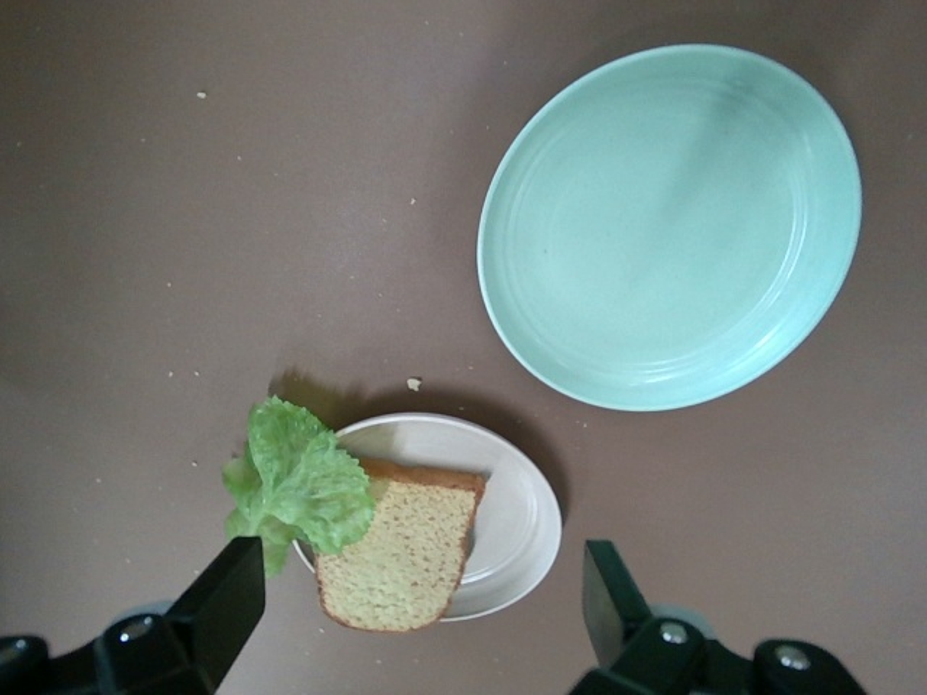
Query: To push the lettuce off the farther of the photo's left and right edges, which side of it do I poke, left or right?
Result: left
Query: Suppose the blue plate at x=671, y=220 gets bumped leftward in the photo. Does that move it toward the centre?
Result: yes
Query: If the centre marker had to be moved to sit on the blue plate at x=671, y=220, should the marker go left or right?
Result: right
